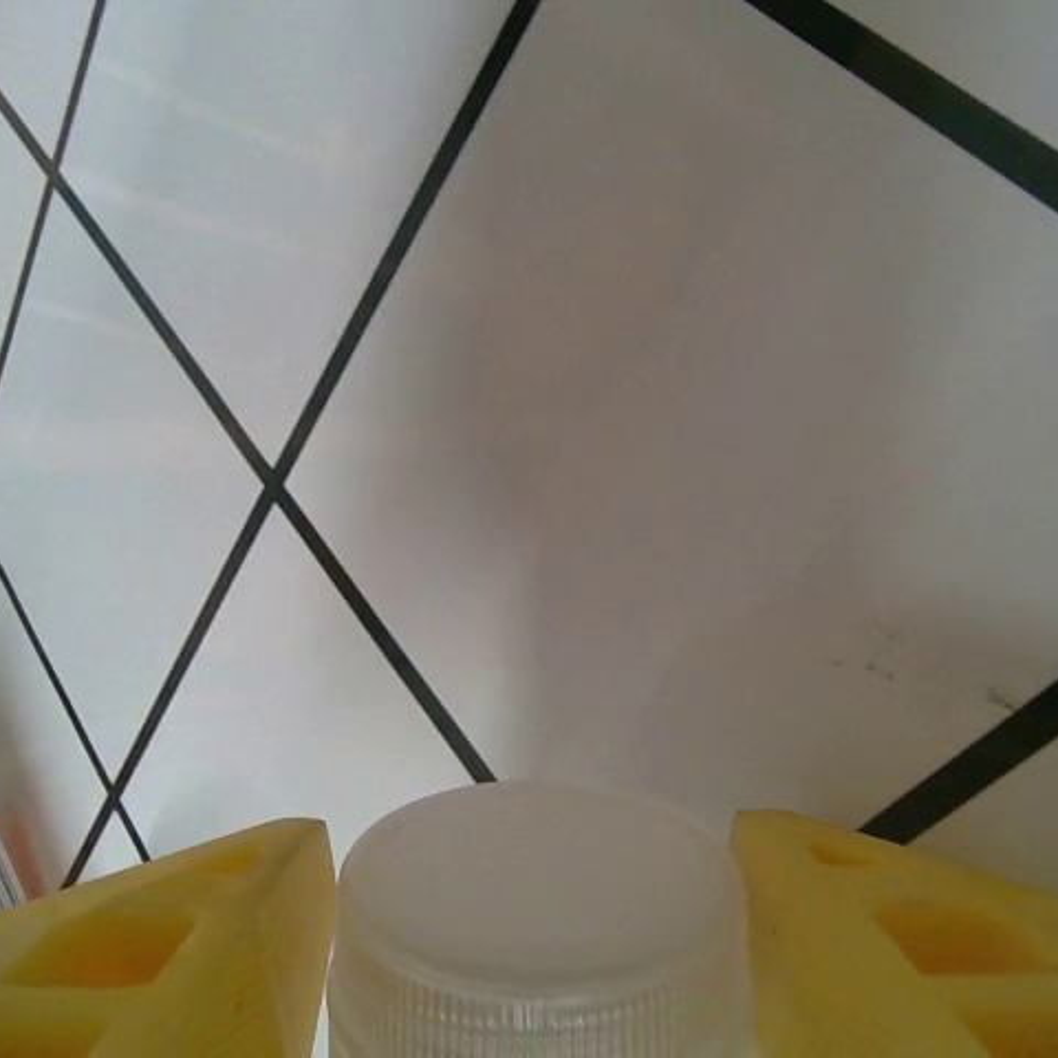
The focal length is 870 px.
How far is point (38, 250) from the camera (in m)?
0.20
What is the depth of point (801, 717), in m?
0.10
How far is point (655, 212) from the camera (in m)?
0.10
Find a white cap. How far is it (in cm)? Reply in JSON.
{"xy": [523, 920], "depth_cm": 8.8}
